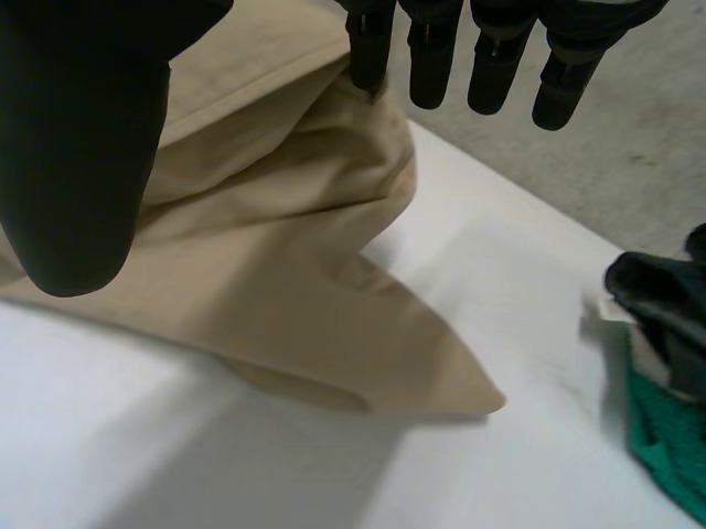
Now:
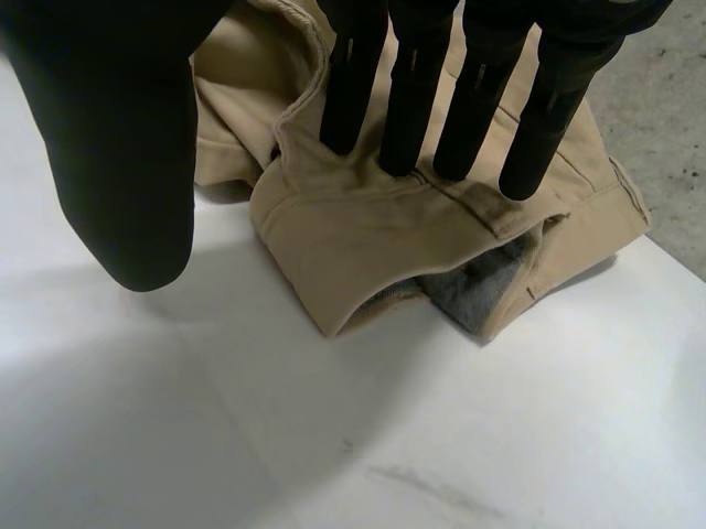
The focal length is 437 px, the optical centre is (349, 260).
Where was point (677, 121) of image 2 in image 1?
[469, 62]
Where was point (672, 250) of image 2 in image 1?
[487, 163]
